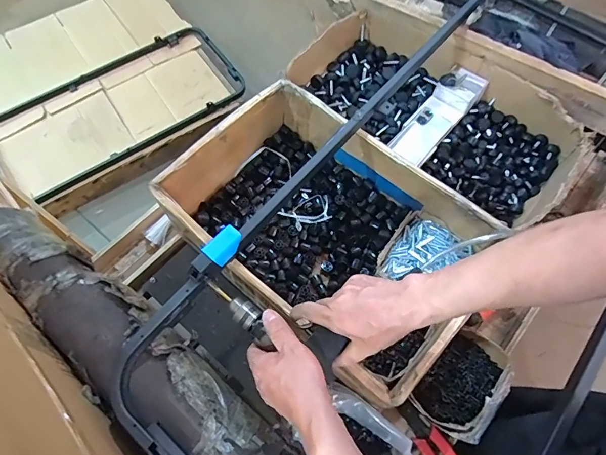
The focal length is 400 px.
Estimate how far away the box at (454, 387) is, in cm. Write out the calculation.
Opposite edges: (497, 345), (437, 427)
Real size ≈ 17.2 cm
Apparent size = √((497 − 437)² + (427 − 345)²) = 102 px
Depth = focal length × real size / apparent size = 400 × 17.2 / 102 = 67.5 cm
